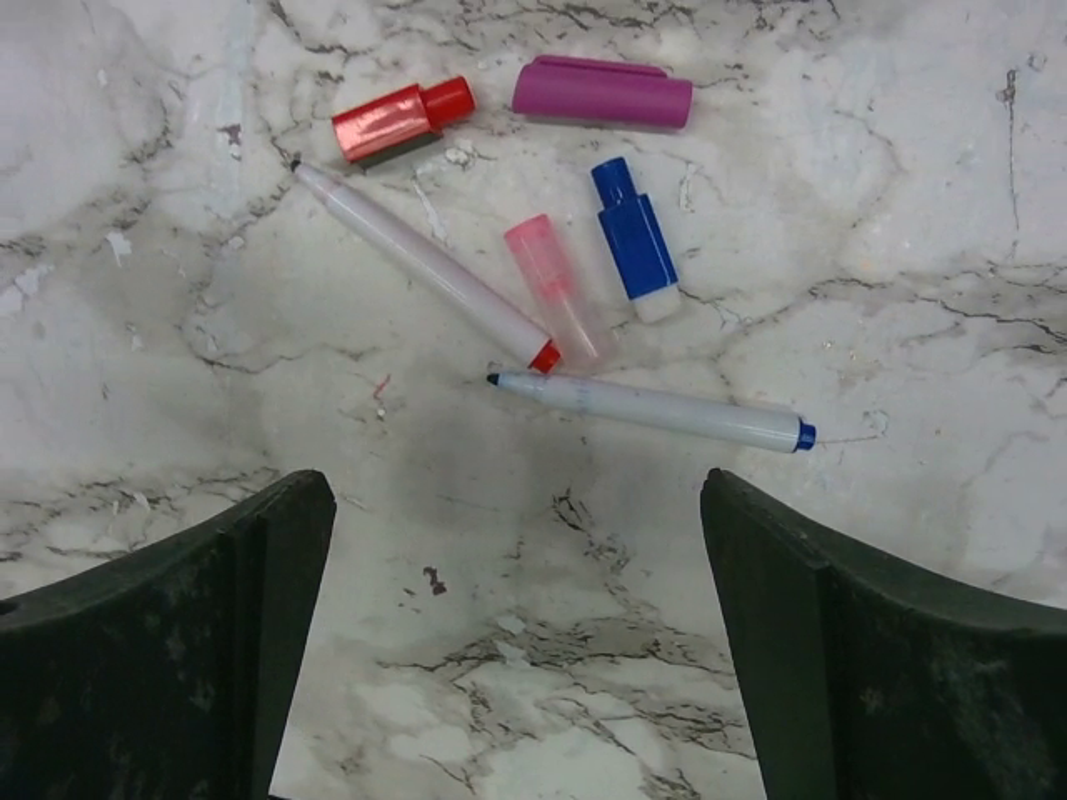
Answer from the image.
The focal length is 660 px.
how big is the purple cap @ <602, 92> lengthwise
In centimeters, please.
roughly 4.2 centimeters
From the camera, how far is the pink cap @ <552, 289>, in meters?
roughly 0.171 meters
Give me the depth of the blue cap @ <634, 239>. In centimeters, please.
roughly 15.9 centimeters
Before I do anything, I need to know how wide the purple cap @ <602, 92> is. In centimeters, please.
roughly 1.4 centimeters
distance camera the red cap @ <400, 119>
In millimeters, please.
roughly 157 millimeters
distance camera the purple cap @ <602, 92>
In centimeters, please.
roughly 15.5 centimeters
